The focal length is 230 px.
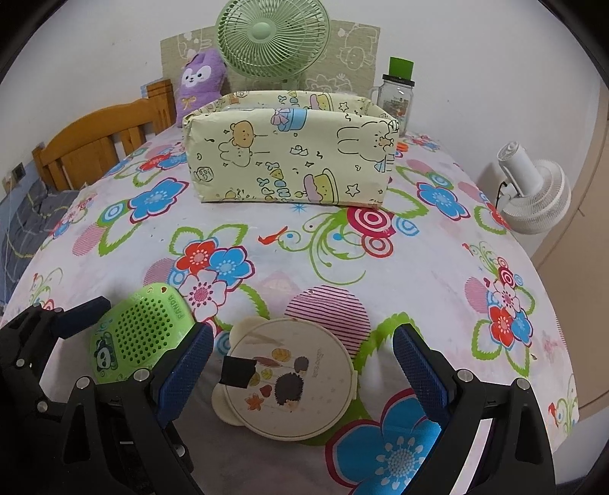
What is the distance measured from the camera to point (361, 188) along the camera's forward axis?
21.4cm

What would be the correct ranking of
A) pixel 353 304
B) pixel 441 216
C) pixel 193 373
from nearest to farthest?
pixel 193 373 < pixel 353 304 < pixel 441 216

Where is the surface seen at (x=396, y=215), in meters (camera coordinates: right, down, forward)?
(0.098, -0.048, 0.229)

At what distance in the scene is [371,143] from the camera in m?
0.179

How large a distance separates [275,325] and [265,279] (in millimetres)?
44

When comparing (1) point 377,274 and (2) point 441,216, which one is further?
(2) point 441,216

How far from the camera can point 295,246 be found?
196 millimetres

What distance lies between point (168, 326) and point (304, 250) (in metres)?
0.121

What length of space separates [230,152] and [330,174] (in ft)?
0.306

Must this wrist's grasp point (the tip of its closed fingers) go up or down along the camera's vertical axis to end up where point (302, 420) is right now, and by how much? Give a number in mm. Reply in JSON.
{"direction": "down", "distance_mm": 46}

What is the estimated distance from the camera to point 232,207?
0.230 metres

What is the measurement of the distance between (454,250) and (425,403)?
0.180 meters

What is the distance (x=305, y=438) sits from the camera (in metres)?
0.095

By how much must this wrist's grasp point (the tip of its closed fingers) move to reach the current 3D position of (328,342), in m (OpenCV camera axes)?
(0.014, 0.012, 0.002)

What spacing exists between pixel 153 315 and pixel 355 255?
162 millimetres

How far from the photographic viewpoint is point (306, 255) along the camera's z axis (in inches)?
7.45

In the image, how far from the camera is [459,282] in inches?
6.87

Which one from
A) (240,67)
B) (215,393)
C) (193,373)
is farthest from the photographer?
(240,67)

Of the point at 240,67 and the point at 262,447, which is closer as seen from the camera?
the point at 262,447

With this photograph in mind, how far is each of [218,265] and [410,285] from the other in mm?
154

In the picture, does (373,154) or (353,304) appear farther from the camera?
(373,154)

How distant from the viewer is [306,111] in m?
0.161

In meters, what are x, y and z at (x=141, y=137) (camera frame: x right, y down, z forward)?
(-0.525, -0.401, 0.550)

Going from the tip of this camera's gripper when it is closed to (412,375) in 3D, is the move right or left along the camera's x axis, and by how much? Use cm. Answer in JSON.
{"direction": "right", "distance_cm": 4.7}

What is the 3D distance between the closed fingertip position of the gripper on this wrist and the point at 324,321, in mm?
25

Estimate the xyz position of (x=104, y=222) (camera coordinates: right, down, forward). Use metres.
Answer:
(-0.253, -0.049, 0.217)

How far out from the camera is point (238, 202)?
23.7 centimetres
